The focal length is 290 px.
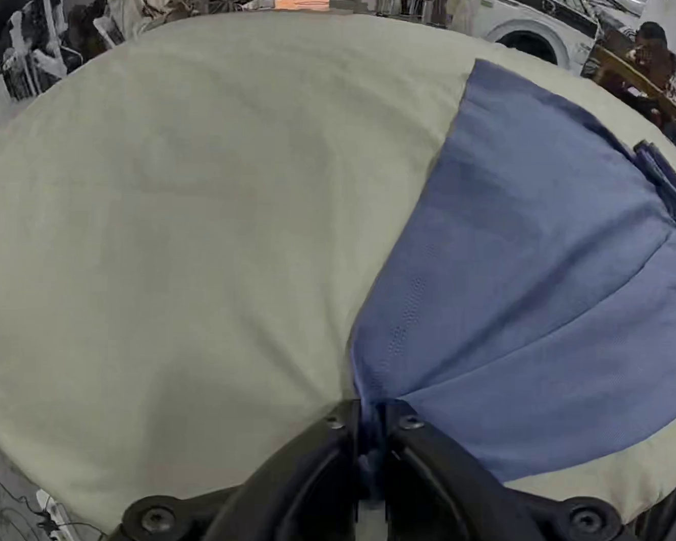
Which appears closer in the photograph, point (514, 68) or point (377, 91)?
point (377, 91)

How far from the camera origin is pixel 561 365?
145 millimetres

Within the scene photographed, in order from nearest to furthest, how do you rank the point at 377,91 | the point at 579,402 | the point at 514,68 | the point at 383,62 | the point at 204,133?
1. the point at 579,402
2. the point at 204,133
3. the point at 377,91
4. the point at 383,62
5. the point at 514,68

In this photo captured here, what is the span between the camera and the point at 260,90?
8.66 inches

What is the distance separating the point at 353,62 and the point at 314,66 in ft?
0.159

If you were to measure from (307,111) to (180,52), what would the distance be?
12.64 inches

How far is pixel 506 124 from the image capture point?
23.5 cm

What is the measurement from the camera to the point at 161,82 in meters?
0.250

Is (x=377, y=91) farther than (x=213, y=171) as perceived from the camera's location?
Yes

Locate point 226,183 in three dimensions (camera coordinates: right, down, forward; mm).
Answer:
(-67, -51, 161)

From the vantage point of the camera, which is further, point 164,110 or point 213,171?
point 164,110

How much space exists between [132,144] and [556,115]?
1.470 ft

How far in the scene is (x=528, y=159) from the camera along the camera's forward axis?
21.0cm

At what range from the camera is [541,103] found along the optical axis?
10.49 inches

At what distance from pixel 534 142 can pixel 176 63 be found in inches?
17.35

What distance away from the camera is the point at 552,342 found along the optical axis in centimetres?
15.2

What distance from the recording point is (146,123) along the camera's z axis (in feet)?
0.641

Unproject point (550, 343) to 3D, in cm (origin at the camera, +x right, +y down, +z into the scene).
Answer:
(13.8, 4.8, 15.2)

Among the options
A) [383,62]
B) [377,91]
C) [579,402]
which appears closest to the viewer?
[579,402]

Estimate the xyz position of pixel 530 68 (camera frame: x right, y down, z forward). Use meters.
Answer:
(0.431, -0.478, 0.463)

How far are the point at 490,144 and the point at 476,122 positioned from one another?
0.103 feet

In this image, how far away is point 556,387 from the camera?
0.458 ft

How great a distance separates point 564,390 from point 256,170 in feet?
0.791
